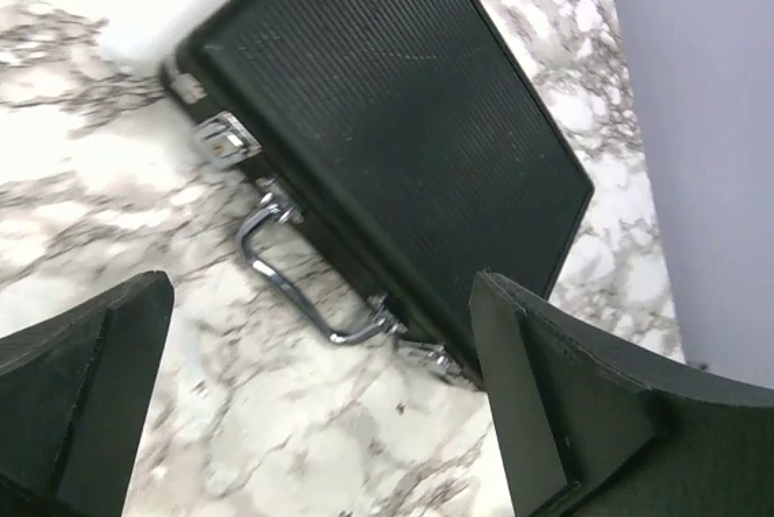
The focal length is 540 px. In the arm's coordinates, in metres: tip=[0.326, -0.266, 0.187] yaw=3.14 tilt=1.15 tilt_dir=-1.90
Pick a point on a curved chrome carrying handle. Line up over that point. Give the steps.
Curved chrome carrying handle: at (274, 212)
Going straight down, the gripper lands at: (144, 296)
Offset right in the image ≈ 0.061 m
Offset up in the image ≈ 0.047 m
Image right, in the arm's axes = (cos(yaw), sin(yaw)) = (cos(3.14), sin(3.14)) = (-1.000, 0.002)
Image up, in the arm's axes = (-sin(yaw), cos(yaw)) = (-0.002, -1.000)
Move = offset right × image right + offset up × image up = 0.061 × (-1.000, 0.002) + 0.047 × (-0.002, -1.000) = (-0.061, -0.047) m
New position = tip + move = (0.326, -0.266) + (-0.061, -0.047) = (0.265, -0.313) m
Distance to move = √((-0.061)² + (-0.047)²) = 0.077 m
Lined up to begin with (within 0.02 m)? 0.077 ≥ 0.02, so no
